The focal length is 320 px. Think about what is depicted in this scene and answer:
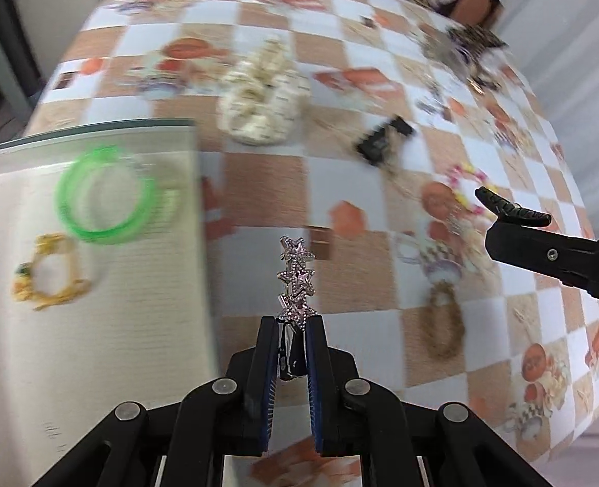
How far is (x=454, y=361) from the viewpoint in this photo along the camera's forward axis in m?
0.229

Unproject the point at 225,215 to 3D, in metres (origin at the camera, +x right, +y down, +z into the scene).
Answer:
(-0.053, -0.021, 0.223)

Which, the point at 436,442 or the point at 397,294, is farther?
the point at 397,294

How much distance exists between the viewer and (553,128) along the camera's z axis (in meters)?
0.444

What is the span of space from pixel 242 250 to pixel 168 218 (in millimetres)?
58

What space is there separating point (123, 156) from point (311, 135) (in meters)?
0.158

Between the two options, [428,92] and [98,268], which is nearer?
[98,268]

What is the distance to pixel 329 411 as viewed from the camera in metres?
0.074

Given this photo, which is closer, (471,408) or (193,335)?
(193,335)

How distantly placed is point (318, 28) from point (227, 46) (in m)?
0.125

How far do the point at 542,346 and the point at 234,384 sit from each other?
0.350 m

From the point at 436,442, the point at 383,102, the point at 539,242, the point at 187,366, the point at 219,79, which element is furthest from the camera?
the point at 383,102

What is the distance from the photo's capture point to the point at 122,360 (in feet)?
0.549

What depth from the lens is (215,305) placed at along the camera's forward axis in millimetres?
200

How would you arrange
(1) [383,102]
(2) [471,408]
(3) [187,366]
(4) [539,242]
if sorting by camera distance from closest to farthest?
(4) [539,242]
(3) [187,366]
(2) [471,408]
(1) [383,102]

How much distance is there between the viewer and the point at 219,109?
25.3 centimetres

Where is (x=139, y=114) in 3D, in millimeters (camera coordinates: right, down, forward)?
(-139, -112, 233)

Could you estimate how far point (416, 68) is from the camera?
352mm

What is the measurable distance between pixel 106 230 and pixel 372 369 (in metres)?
0.209

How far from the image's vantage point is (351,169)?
264 mm

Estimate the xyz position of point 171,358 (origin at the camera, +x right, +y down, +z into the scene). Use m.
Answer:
(-0.080, 0.073, 0.178)

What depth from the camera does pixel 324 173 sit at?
25.6 centimetres

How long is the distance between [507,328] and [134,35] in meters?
0.504
